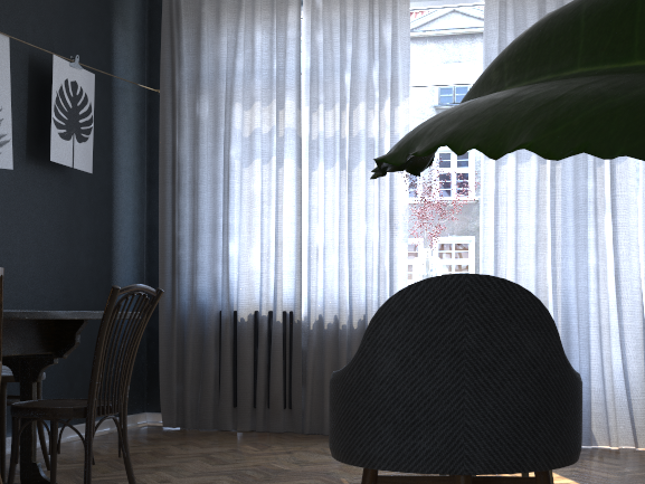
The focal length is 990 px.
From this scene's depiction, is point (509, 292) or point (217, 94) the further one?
point (217, 94)

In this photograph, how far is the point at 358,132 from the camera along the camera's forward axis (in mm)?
5945

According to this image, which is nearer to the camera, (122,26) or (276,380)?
(276,380)

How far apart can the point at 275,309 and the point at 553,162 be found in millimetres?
1860

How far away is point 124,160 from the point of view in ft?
20.9

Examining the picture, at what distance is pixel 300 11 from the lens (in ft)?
20.0

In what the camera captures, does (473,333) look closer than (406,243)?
Yes

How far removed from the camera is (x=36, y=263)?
546 centimetres

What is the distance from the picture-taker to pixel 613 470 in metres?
4.50

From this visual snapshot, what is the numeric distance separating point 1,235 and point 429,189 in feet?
7.68

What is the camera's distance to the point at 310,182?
599 centimetres

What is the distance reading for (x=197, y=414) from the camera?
20.4ft

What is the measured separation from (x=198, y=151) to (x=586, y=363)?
2718mm

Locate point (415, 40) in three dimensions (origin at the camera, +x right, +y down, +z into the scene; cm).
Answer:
(58, -125, 630)

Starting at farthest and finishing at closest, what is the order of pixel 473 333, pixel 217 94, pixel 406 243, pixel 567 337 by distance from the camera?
pixel 217 94 > pixel 406 243 > pixel 567 337 > pixel 473 333

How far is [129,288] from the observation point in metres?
3.39

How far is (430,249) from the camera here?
19.6ft

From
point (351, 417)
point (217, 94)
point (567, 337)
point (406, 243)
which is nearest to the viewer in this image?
point (351, 417)

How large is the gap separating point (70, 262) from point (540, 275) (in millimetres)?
2659

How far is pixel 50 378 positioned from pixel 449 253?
245 cm

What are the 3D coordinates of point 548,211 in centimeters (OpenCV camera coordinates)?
(127, -17, 555)

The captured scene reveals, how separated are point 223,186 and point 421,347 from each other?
13.6 feet

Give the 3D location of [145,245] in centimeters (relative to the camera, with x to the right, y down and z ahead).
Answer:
(-114, 3, 657)
